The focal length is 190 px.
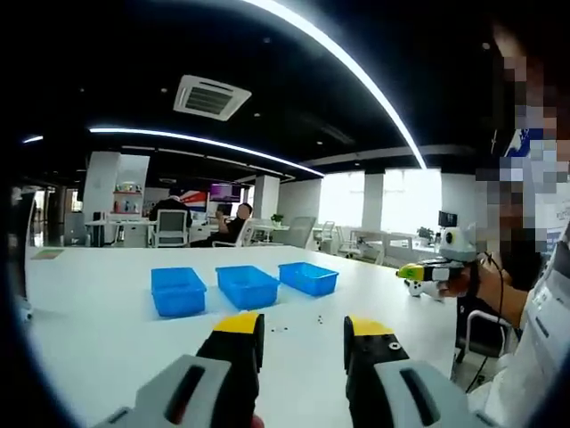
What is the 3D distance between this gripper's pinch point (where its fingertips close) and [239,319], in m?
0.042

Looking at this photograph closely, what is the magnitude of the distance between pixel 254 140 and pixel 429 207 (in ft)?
13.161

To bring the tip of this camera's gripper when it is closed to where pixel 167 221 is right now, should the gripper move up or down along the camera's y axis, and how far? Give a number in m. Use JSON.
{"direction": "up", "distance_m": 0.168}

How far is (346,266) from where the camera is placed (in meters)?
0.926

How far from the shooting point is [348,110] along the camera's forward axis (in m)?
2.399

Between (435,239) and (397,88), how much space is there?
6.484 feet

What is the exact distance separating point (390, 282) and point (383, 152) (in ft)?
12.542

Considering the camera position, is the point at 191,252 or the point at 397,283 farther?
the point at 191,252

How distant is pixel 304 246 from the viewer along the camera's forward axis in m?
1.717

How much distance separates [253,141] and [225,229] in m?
2.299

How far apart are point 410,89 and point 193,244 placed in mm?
3479

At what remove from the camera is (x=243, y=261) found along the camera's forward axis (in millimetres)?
831

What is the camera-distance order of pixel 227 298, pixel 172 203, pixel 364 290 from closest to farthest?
pixel 227 298, pixel 364 290, pixel 172 203

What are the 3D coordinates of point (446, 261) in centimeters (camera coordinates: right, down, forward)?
(28.3, 6.0, 27.8)

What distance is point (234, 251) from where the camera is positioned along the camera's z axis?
1.068 meters

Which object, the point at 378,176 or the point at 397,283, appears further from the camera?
the point at 378,176

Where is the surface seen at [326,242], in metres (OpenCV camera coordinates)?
(0.648, 0.274, 4.416)

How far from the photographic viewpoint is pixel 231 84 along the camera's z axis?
1.602 meters

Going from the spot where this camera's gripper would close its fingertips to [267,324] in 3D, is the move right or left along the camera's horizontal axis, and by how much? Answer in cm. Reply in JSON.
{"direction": "left", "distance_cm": 5.9}

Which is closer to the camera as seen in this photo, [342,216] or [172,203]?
[172,203]

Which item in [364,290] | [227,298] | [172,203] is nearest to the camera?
[227,298]

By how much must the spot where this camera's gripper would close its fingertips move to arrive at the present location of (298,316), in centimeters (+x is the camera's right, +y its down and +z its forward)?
(0.3, 13.8, 25.9)

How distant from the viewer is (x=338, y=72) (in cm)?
160.8

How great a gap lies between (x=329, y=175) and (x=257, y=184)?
2.036m

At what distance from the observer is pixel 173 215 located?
211.9cm

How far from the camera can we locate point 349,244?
4.323m

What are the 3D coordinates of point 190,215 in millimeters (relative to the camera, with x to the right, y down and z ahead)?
(-1537, -213, 2359)
